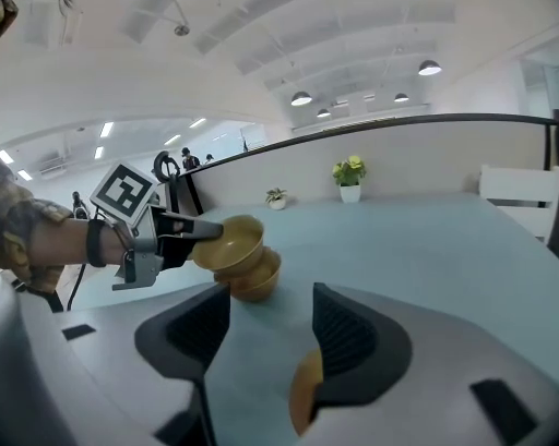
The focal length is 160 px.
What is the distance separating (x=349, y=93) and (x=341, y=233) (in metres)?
6.360

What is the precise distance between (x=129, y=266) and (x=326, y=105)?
6745mm

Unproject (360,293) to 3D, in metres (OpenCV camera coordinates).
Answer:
(0.040, 0.036, 0.076)

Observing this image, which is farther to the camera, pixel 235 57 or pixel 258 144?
pixel 258 144

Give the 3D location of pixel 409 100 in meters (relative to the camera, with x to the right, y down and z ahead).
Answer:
(4.337, -3.803, 3.682)

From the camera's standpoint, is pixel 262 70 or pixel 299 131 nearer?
pixel 262 70

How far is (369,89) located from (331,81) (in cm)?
133.9

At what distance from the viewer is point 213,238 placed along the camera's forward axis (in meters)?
0.253

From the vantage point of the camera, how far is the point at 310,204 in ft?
2.061

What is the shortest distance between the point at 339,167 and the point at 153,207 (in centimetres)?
53.3

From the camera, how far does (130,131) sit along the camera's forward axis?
10.609ft

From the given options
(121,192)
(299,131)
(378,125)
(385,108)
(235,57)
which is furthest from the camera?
(299,131)

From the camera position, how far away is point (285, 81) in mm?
4052

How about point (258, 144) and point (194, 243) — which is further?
point (258, 144)

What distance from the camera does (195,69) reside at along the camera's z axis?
240.8 centimetres

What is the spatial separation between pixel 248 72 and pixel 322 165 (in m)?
5.001

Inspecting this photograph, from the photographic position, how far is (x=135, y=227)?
15.4 cm

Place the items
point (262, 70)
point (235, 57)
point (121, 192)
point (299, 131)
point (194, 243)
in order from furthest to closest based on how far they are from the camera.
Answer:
point (299, 131)
point (262, 70)
point (235, 57)
point (194, 243)
point (121, 192)

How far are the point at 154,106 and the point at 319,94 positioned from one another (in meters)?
5.265

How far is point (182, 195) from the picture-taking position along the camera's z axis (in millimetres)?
995

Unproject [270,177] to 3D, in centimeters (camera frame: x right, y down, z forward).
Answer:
(-4.0, -20.2, 70.3)

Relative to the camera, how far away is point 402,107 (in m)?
3.932

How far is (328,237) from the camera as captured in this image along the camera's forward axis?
39.1cm
